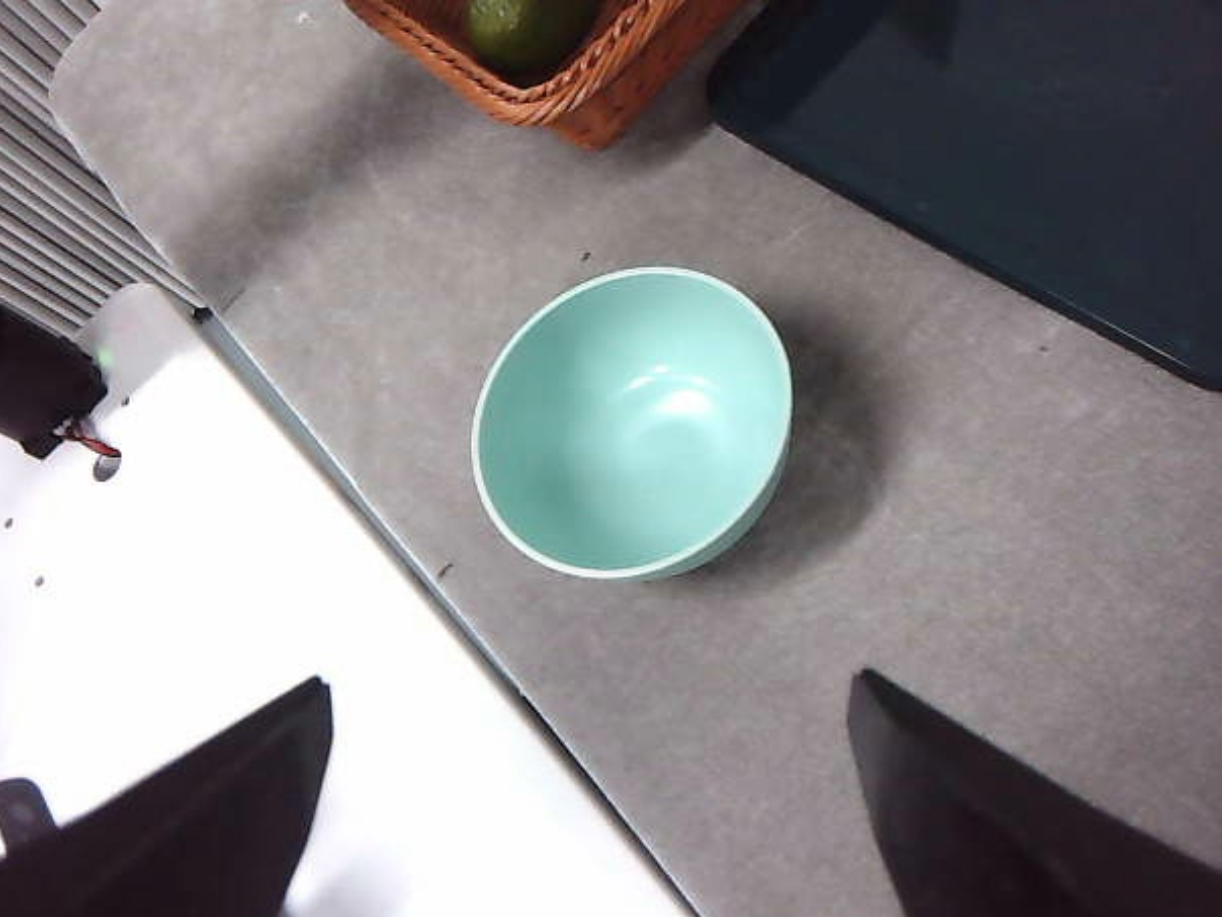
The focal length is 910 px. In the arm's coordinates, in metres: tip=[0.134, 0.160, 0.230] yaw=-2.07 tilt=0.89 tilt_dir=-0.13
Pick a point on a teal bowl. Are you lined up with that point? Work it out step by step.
Teal bowl: at (634, 424)
Spot straight below the gripper: (848, 829)
Gap right in the picture ≈ -0.067 m
Gap up in the picture ≈ 0.157 m
Picture right, in the arm's axes = (cos(yaw), sin(yaw)) = (cos(-2.07), sin(-2.07)) = (-0.479, -0.878)
Picture up, in the arm's axes = (-sin(yaw), cos(yaw)) = (0.878, -0.479)
Move = gap right × picture right + gap up × picture up = -0.067 × (-0.479, -0.878) + 0.157 × (0.878, -0.479) = (0.170, -0.016) m
New position = tip + move = (0.134, 0.160) + (0.170, -0.016) = (0.304, 0.144) m
Length of the move = √(0.170² + (-0.016)²) = 0.171 m
Lined up (within 0.02 m)? 0.171 ≥ 0.02, so no
